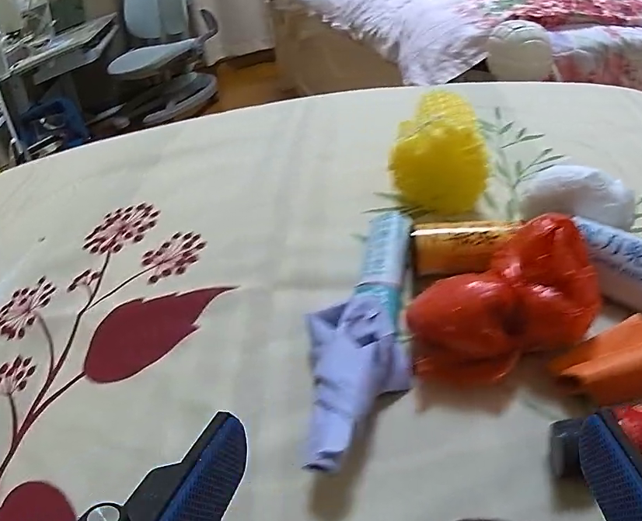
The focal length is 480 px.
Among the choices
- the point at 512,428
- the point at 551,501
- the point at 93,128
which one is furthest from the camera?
the point at 93,128

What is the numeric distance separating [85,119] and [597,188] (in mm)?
2838

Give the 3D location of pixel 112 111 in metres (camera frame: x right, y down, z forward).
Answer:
(-1.202, -0.835, 2.443)

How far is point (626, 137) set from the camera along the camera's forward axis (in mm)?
299

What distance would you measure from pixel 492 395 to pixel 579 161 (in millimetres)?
195

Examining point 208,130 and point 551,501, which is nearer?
point 551,501

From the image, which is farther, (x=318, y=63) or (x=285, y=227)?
(x=318, y=63)

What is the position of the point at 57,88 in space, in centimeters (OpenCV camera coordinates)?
(-145.4, -92.0, 219.4)

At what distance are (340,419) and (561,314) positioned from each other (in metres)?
0.084

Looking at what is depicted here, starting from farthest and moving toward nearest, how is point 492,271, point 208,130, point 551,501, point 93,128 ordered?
point 93,128 > point 208,130 > point 492,271 > point 551,501

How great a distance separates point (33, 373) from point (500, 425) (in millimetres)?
227

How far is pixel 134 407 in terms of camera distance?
0.191m

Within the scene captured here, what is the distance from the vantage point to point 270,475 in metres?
0.156

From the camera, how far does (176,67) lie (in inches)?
92.18

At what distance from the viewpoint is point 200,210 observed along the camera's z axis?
30.1 cm

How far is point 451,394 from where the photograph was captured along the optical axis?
0.168m

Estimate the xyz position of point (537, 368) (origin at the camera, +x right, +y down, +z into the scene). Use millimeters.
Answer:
(82, 42, 168)

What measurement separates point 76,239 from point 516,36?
1.803 ft

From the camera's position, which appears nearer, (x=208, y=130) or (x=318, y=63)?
(x=208, y=130)

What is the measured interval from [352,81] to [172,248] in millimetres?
1057

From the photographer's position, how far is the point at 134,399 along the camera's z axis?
7.62 inches

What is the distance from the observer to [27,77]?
1717mm

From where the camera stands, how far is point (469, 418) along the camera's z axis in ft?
0.521
